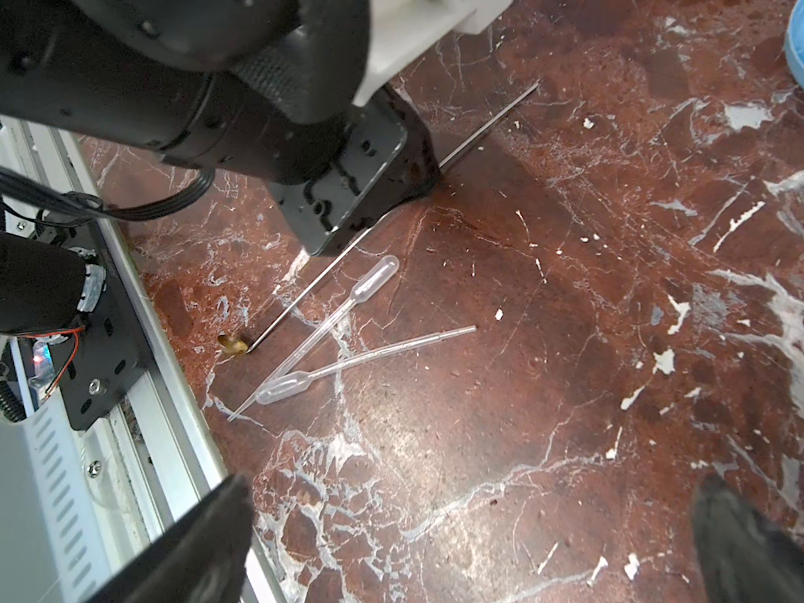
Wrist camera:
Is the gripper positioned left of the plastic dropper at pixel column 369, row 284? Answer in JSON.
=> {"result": false}
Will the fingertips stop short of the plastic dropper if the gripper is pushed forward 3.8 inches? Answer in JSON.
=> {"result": true}
